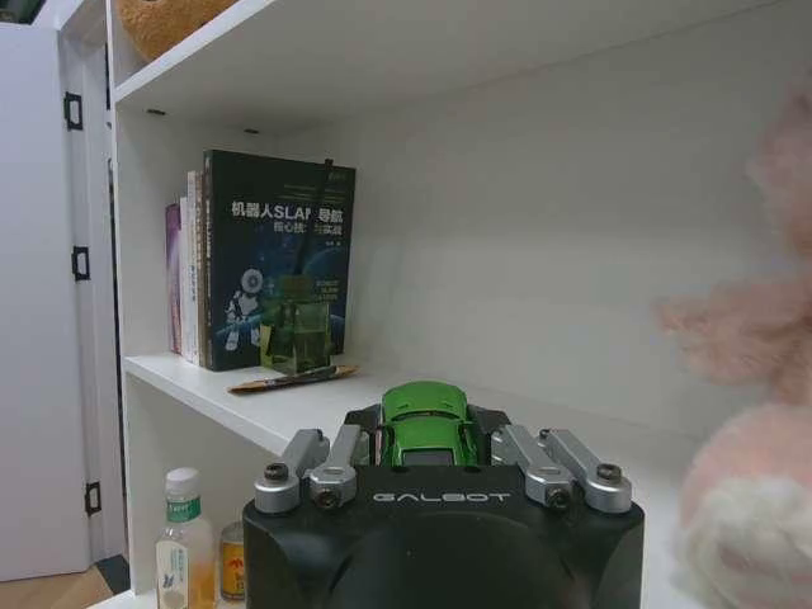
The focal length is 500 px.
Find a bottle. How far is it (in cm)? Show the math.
Position in the image: (184, 548)
Edges: (159, 538), (212, 538)
Size in pixels = 212 - 159 = 53 px
True size ≈ 6.4 cm
Depth = focal length × true size / size in pixels = 500 × 6.4 / 53 = 60.4 cm
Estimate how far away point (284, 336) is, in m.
0.58
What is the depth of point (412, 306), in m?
0.61
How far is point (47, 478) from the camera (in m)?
1.94
